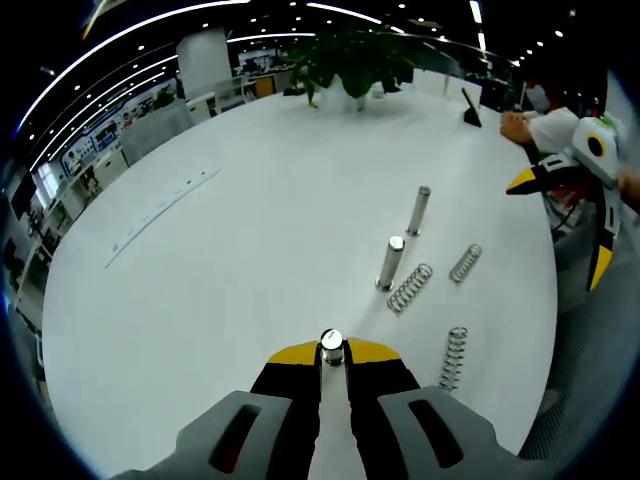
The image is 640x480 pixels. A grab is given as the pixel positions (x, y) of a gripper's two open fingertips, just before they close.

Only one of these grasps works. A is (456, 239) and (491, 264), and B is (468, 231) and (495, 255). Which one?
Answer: A

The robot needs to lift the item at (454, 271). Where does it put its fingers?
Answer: [[450, 240], [489, 273]]

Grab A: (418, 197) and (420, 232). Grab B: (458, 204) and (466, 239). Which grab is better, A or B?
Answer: A

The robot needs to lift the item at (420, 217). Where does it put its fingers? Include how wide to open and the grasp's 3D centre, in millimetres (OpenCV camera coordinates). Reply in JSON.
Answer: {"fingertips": [[402, 209], [433, 216]], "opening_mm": 34, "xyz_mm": [92, -31, 204]}

